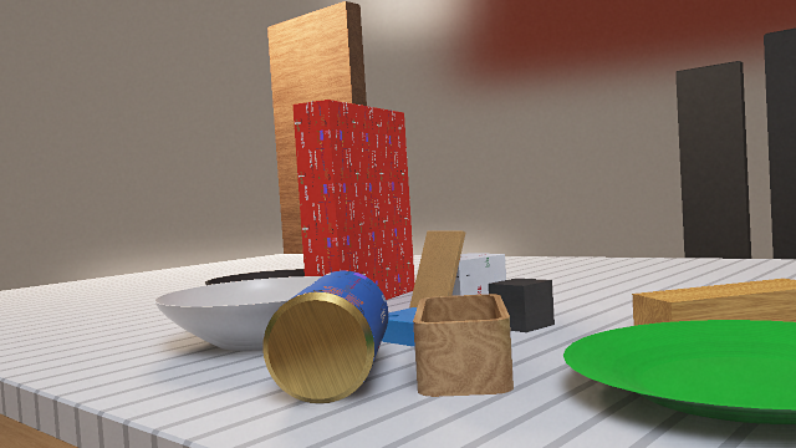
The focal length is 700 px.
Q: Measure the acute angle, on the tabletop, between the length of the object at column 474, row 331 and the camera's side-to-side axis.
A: Approximately 85 degrees
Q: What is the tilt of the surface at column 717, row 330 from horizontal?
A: Approximately 21 degrees
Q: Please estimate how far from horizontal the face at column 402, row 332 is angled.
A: Approximately 90 degrees
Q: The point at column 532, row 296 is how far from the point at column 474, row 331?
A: Approximately 7.4 inches
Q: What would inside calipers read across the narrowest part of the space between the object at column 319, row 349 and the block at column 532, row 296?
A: Approximately 4.7 inches
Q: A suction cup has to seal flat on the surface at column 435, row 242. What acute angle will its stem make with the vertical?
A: Approximately 68 degrees
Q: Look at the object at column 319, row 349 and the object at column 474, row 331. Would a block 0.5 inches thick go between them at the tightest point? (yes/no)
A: Yes
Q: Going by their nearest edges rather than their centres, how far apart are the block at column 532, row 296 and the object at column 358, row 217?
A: Approximately 7.1 inches
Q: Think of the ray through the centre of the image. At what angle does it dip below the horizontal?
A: Approximately 2 degrees
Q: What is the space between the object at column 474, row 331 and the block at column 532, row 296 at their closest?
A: Approximately 2.9 inches
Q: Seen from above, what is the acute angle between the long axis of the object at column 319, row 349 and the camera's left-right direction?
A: Approximately 87 degrees
